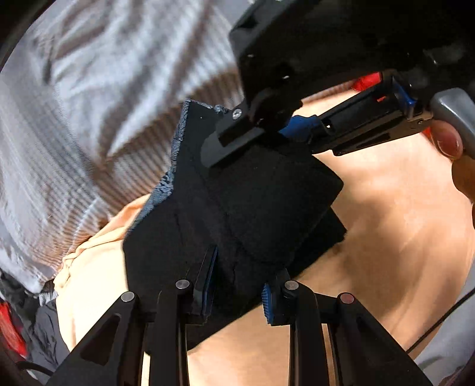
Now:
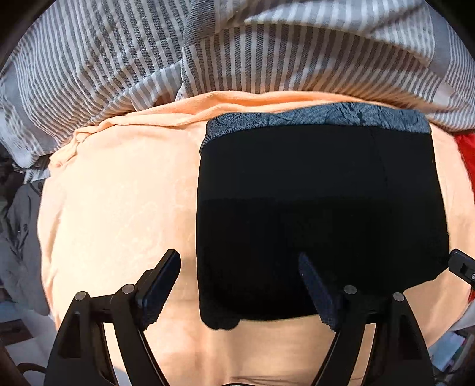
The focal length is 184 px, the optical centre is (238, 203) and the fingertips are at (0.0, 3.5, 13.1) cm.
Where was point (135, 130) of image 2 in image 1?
[97, 249]
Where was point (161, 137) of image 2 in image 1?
[113, 248]
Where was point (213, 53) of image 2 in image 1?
[111, 181]
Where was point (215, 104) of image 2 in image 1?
[132, 212]
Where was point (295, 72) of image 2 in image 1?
[161, 164]
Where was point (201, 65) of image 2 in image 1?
[108, 193]
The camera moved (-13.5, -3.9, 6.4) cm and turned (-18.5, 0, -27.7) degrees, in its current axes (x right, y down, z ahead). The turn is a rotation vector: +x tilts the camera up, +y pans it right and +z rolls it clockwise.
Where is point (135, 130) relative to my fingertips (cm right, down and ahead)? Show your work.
Match in image 1: (97, 249)
Lens distortion: too large to triangulate
Depth ≈ 23.0 cm
Right of the camera ≈ -15.6 cm
Down from the camera ≈ -10.9 cm
Offset = (right, down, depth) - fingertips = (-15.6, -10.9, 23.0) - (0.0, 3.5, 13.1) = (-15.6, -14.4, 9.9) cm
Would closing now pinch that exact spot? no
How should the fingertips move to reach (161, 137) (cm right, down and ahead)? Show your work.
Match in image 1: (113, 248)
Lens distortion: too large to triangulate
Depth ≈ 23.5 cm
Right of the camera ≈ -11.0 cm
Down from the camera ≈ -9.4 cm
Offset = (right, down, depth) - fingertips = (-11.0, -9.4, 23.5) - (0.0, 3.5, 13.1) = (-11.0, -12.9, 10.4) cm
Would closing now pinch that exact spot? no
